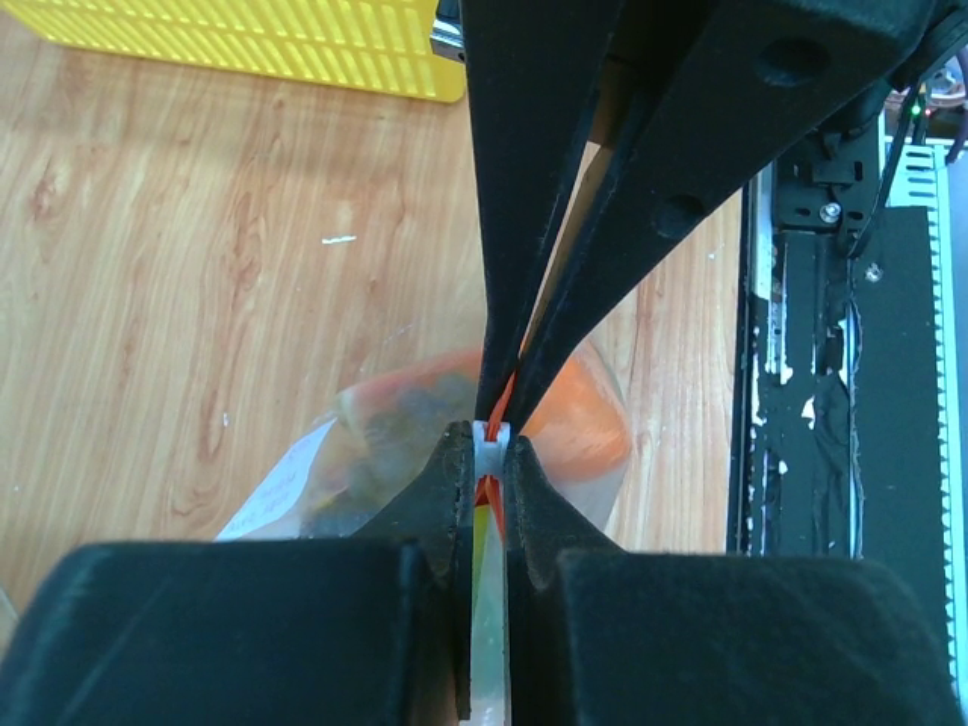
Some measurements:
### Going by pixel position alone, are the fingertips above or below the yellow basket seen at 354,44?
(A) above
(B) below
(B) below

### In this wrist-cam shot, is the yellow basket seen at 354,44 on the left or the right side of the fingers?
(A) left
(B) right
(A) left

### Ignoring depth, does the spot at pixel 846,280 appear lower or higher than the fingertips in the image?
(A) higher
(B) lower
(A) higher

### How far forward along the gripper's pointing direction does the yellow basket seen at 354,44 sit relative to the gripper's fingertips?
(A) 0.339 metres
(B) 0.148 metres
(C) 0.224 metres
(A) 0.339 metres

